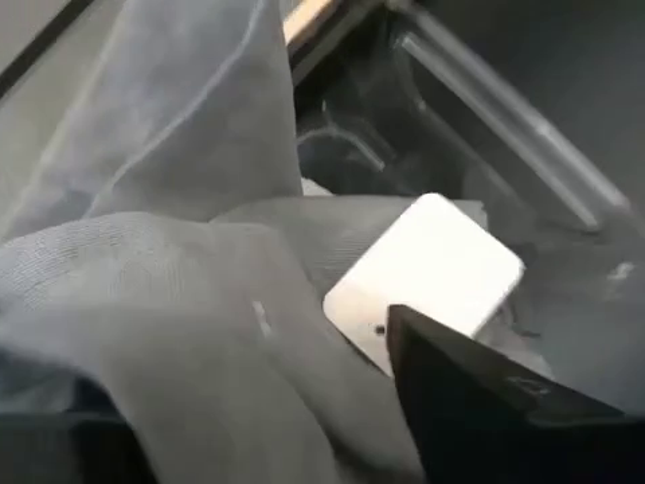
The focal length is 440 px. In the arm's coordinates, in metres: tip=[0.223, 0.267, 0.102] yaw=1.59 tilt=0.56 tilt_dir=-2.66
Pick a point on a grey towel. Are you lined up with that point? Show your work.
Grey towel: pixel (179, 309)
Going straight down, the gripper lands at: (315, 322)
Error right in the image ≈ -0.022 m
Error up in the image ≈ 0.003 m
Image right, in the arm's axes = (cos(yaw), sin(yaw)) = (cos(1.59), sin(1.59)) = (-0.019, 1.000)
Image up, in the arm's axes = (-sin(yaw), cos(yaw)) = (-1.000, -0.019)
Move = error right × image right + error up × image up = -0.022 × (-0.019, 1.000) + 0.003 × (-1.000, -0.019) = (-0.003, -0.022) m
New position = tip + move = (0.223, 0.267) + (-0.003, -0.022) = (0.220, 0.245) m
Length of the move = √((-0.003)² + (-0.022)²) = 0.022 m
Lined up (within 0.02 m)? 0.022 ≥ 0.02, so no
